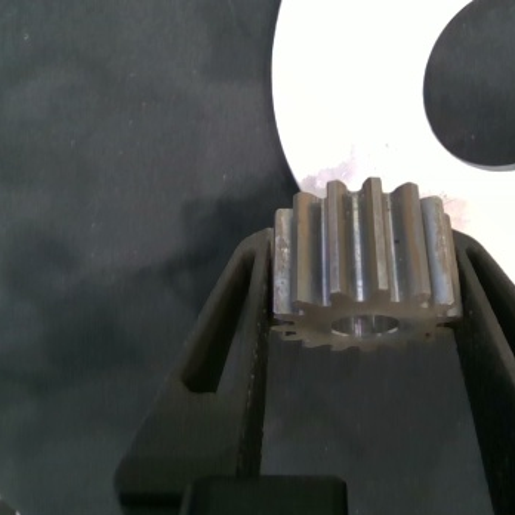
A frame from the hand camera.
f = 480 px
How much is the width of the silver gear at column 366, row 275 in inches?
It measures about 1.5 inches.

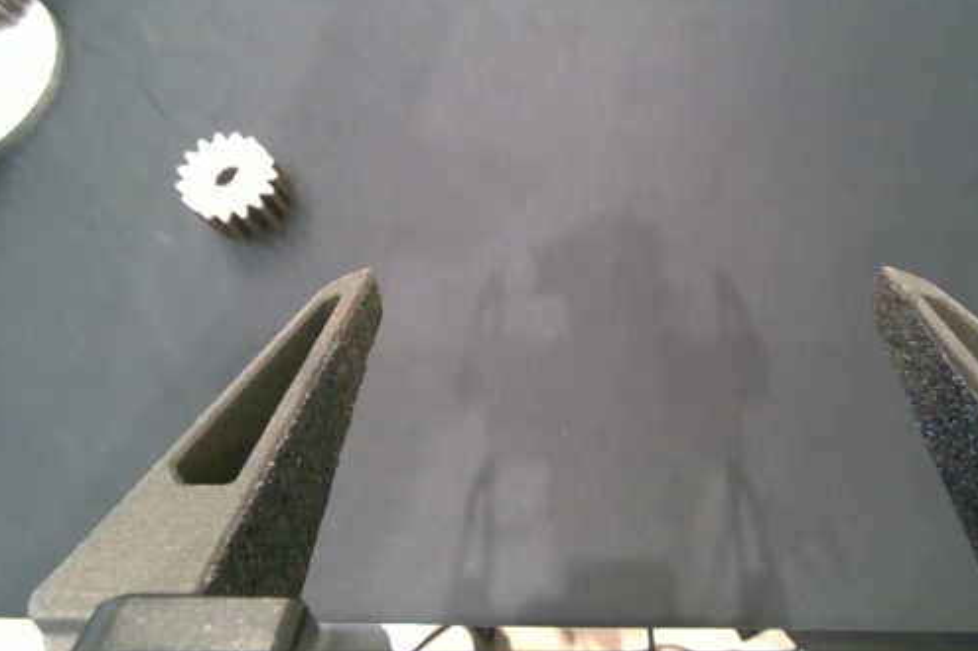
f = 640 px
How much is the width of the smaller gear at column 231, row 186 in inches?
It measures about 1.9 inches.

